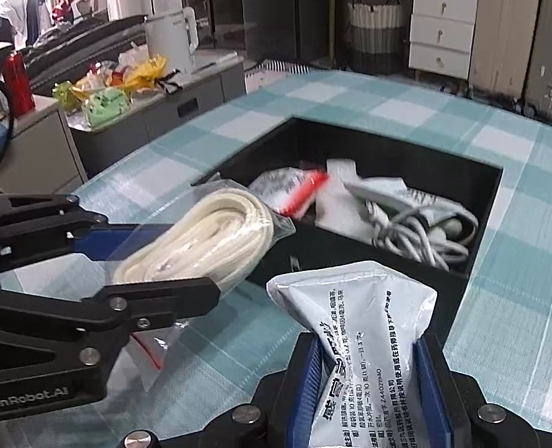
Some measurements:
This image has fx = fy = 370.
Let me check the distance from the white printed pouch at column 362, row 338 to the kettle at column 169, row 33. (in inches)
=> 47.1 inches
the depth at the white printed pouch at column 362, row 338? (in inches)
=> 4.5 inches
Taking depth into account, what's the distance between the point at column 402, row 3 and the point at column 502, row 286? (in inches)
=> 91.7 inches
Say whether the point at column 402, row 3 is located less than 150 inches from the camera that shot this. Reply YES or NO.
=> YES
